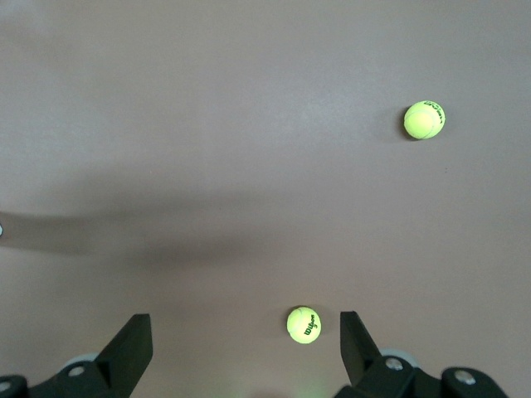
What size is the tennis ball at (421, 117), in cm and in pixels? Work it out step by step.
Actual size ≈ 6.3 cm
Endpoints: (411, 107), (437, 132)
Size in the image = √((437 - 411)² + (132 - 107)²) = 36 px
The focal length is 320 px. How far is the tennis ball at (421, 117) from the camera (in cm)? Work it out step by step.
Distance = focal length × actual size / size in the image = 320 × 6.3 / 36 = 56.0 cm
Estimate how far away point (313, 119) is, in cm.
60.8
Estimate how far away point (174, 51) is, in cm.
59.2
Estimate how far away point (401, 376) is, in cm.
9.8
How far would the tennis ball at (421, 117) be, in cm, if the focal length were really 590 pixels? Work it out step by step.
Distance = focal length × actual size / size in the image = 590 × 6.3 / 36 = 103.2 cm
